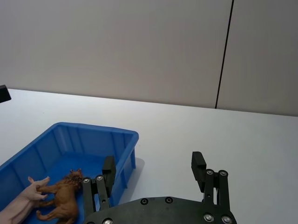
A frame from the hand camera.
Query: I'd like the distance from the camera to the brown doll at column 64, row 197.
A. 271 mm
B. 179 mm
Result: A.
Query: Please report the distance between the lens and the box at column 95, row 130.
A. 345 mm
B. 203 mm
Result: A.
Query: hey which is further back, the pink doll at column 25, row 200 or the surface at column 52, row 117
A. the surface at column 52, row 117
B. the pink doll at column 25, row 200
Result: A.
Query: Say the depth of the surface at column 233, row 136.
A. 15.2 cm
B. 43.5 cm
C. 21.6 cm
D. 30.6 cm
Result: B.
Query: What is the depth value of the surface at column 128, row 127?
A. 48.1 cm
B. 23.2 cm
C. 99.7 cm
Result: A.
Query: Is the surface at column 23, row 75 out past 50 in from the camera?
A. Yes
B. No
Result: B.
